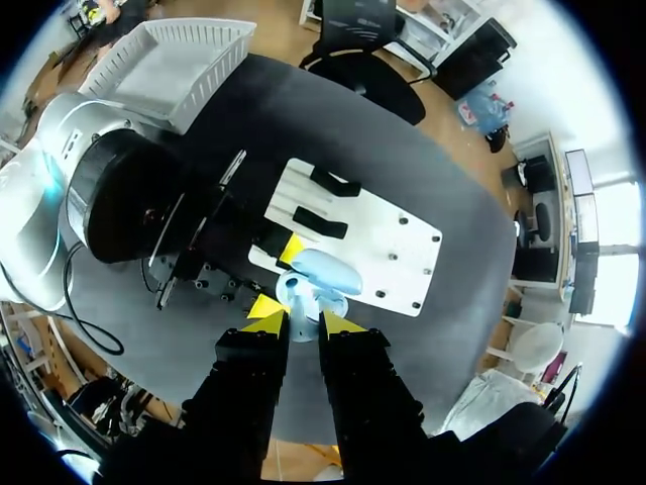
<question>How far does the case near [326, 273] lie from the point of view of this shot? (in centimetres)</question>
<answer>12.8 cm</answer>
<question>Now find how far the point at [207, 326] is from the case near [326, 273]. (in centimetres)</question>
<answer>23.5 cm</answer>
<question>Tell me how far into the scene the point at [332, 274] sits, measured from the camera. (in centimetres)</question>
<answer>12.8 cm</answer>
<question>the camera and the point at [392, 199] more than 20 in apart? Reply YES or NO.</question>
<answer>NO</answer>
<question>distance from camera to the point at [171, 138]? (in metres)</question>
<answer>0.263 m</answer>
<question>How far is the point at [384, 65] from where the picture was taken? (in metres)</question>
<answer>0.781 m</answer>
